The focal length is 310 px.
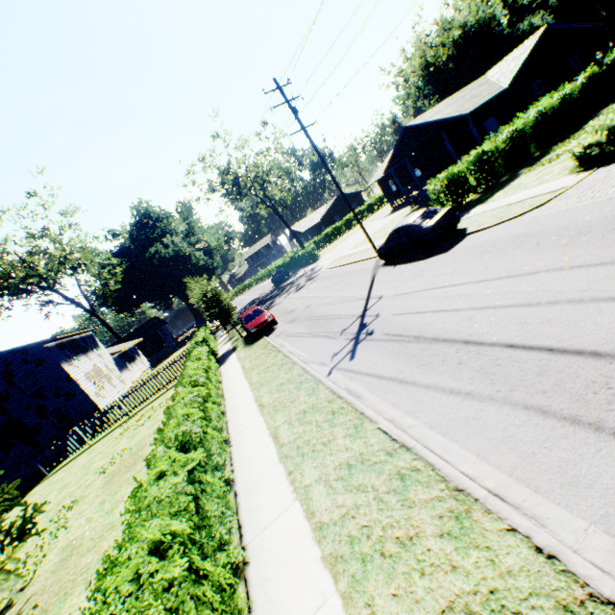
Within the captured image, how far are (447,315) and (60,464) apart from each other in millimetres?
27295

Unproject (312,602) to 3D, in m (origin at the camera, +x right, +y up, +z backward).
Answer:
(0.06, -3.59, -3.75)

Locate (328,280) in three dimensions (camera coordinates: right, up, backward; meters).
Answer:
(1.58, 2.10, -23.53)

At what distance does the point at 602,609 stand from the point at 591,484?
1.18 m

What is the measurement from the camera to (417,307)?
9.64m

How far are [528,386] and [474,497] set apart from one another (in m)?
2.04

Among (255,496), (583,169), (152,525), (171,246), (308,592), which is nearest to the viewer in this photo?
(308,592)

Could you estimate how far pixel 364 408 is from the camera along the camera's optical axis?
6.50 metres

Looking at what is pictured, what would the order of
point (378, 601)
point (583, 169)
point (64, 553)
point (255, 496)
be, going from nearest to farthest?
1. point (378, 601)
2. point (255, 496)
3. point (64, 553)
4. point (583, 169)

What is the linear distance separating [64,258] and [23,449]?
28.2m

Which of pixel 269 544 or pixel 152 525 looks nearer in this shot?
pixel 152 525

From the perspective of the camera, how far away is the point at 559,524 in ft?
10.2

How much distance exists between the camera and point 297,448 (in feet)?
21.9

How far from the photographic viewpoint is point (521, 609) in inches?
105

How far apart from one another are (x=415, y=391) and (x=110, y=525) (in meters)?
9.68

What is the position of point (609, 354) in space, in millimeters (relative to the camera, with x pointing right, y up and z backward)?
(4327, -667, -4402)

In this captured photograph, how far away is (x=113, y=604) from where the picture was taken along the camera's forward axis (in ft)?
10.7

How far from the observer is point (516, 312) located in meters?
6.48

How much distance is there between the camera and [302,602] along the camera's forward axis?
12.5 ft

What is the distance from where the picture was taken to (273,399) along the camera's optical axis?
32.0ft

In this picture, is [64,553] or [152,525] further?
[64,553]

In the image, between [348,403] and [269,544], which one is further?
[348,403]

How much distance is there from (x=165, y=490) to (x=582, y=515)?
18.1ft
